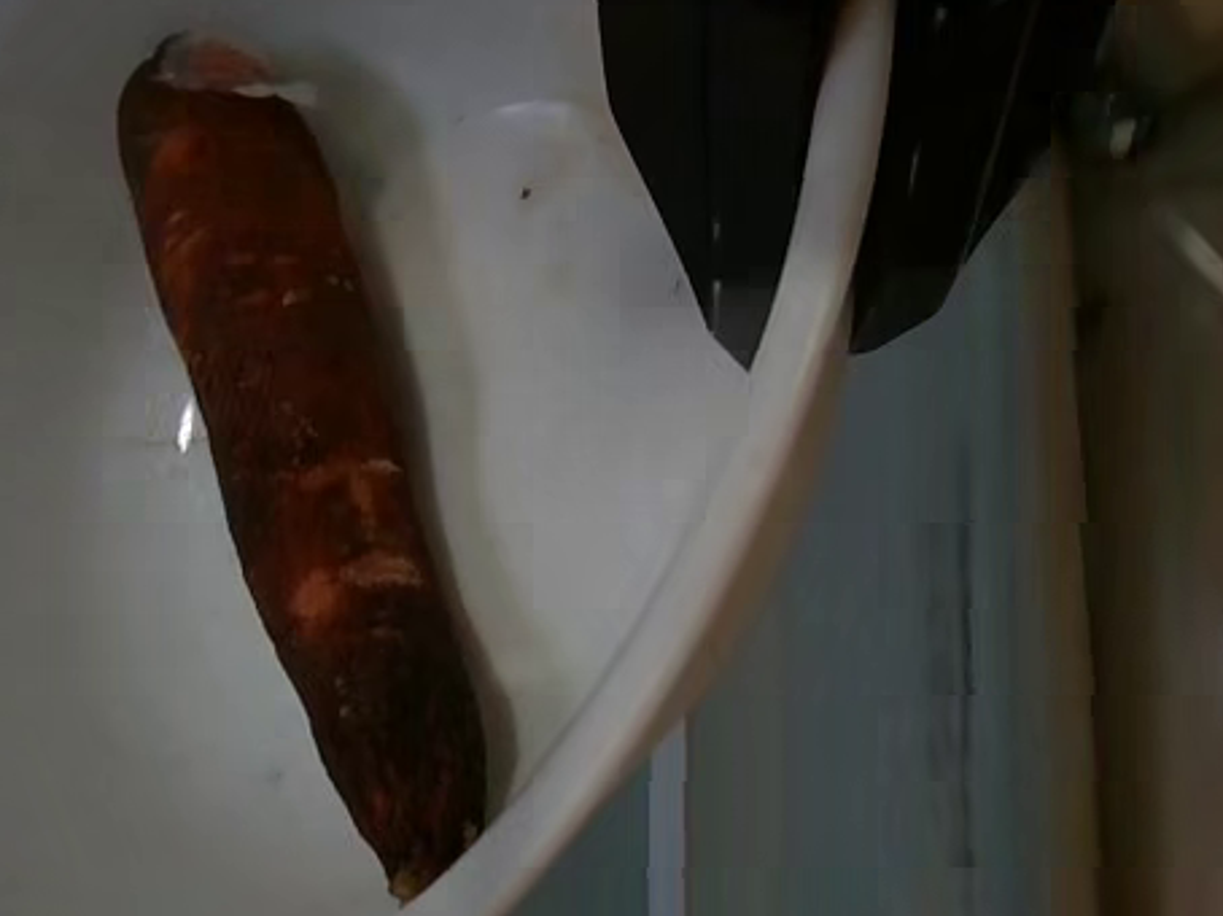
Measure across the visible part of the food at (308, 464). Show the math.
Real size ~ 2.2 cm
Edge pixels: (222, 491), (403, 436)
Apparent size = sqrt((403 - 222)**2 + (491 - 436)**2) = 189 px
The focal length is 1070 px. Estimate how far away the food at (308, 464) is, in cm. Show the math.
Distance from the camera = focal length * real size / apparent size = 1070 * 2.2 / 189 = 12.5 cm
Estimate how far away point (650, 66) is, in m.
0.07
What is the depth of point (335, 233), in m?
0.14
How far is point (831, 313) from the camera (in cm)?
6.9
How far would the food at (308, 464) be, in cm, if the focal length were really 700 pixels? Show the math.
Distance from the camera = focal length * real size / apparent size = 700 * 2.2 / 189 = 8.1 cm
